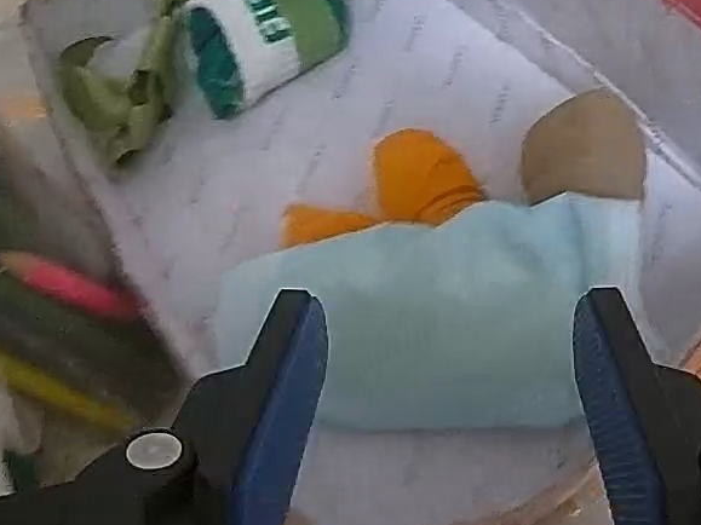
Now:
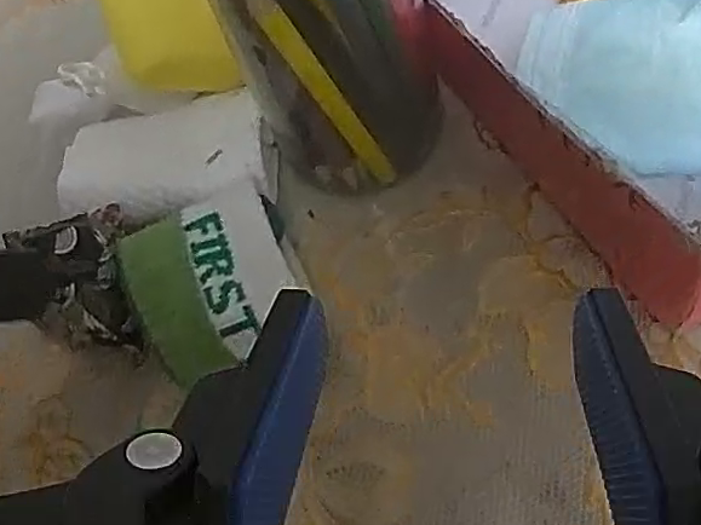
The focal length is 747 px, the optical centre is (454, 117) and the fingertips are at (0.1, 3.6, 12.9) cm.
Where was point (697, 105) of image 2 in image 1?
[407, 373]
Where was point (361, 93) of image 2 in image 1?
[59, 370]
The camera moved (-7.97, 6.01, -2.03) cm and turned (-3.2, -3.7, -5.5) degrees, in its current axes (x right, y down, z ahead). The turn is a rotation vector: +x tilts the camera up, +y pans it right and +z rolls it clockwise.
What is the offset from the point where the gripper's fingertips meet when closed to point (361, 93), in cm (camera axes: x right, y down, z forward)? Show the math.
Match in image 1: (59, 370)
Lens distortion: too large to triangulate
Estimated depth ≈ 21.3 cm
Right of the camera = (x − centre x) × depth / focal length = (361 − 454) × 21.3 / 747 = -2.7 cm
Down from the camera = (y − centre y) × depth / focal length = (93 − 117) × 21.3 / 747 = -0.7 cm
From the fingertips = (right, down, depth) − fingertips = (-2.7, -0.7, 21.3) − (0.1, 3.6, 12.9) = (-2.8, -4.3, 8.4) cm
Between the fingers? no
